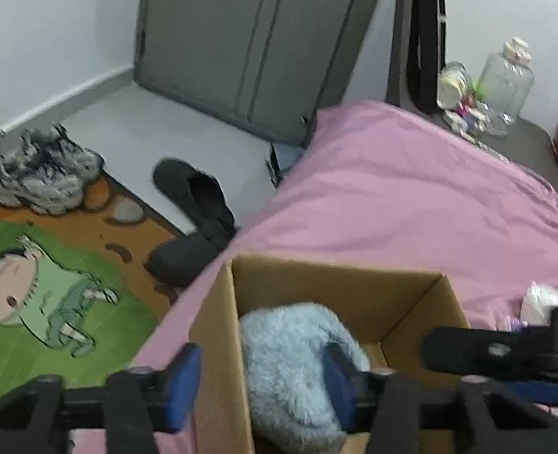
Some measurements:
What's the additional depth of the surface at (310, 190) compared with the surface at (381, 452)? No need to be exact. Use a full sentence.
The surface at (310, 190) is farther from the camera than the surface at (381, 452) by 40 cm.
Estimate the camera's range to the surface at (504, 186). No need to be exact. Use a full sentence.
The surface at (504, 186) is at a depth of 57 cm.
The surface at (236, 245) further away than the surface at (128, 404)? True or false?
True.
